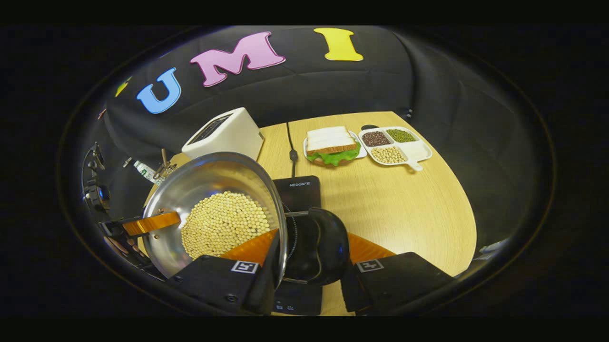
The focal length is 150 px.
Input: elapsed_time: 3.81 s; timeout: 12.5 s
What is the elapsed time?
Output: 3.81 s
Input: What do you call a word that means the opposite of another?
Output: An antonym.
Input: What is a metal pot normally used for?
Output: It is normally used for cooking food.
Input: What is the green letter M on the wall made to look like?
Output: The M is pink, not green.
Input: Estimate the distance that separates point x=196, y=251 and the bean-filled pot at x=213, y=213. Use centimetres. No need to be exact.
Output: Approximately 9 centimetres
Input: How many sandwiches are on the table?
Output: One sandwich.
